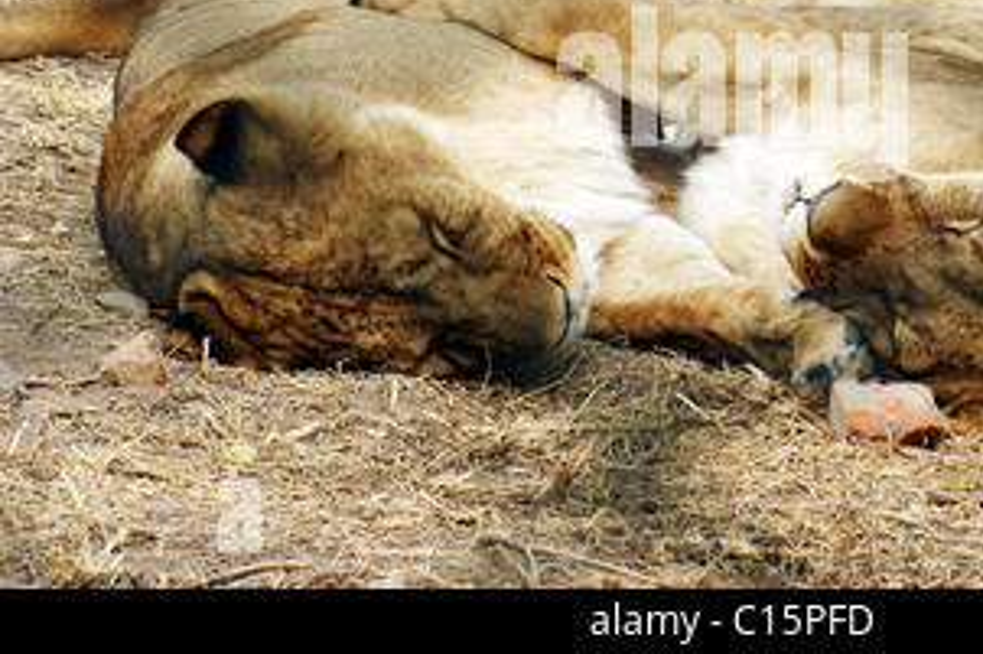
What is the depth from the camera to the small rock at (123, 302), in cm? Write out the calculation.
Opposite edges: (94, 297), (147, 310)
Physical size across the view ≈ 9.2 cm
Apparent size = √((147 - 94)² + (310 - 297)²) = 55 px
Focal length ≈ 3880 px
Depth = focal length · physical size / apparent size = 3880 · 9.2 / 55 = 649.0 cm
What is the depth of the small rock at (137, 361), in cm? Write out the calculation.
Opposite edges: (98, 371), (167, 371)
Physical size across the view ≈ 10.3 cm
Apparent size = 167 - 98 = 69 px
Depth = focal length · physical size / apparent size = 3880 · 10.3 / 69 = 579.2 cm
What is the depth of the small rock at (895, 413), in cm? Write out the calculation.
Opposite edges: (829, 418), (947, 420)
Physical size across the view ≈ 17.4 cm
Apparent size = √((947 - 829)² + (420 - 418)²) = 118 px
Depth = focal length · physical size / apparent size = 3880 · 17.4 / 118 = 572.1 cm
